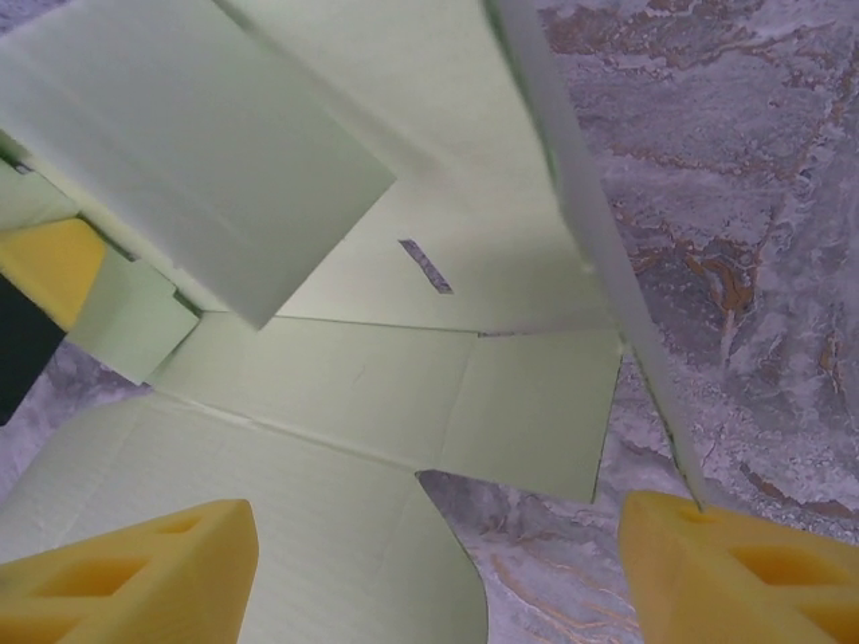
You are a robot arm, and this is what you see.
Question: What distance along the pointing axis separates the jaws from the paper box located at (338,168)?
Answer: 1.7 cm.

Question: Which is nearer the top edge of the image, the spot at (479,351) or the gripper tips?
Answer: The spot at (479,351).

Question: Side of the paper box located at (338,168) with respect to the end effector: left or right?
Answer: Left.

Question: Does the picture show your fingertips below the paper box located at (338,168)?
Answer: Yes.

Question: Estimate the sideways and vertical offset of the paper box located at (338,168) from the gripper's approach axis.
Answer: Left: 1.6 cm, up: 5.8 cm.

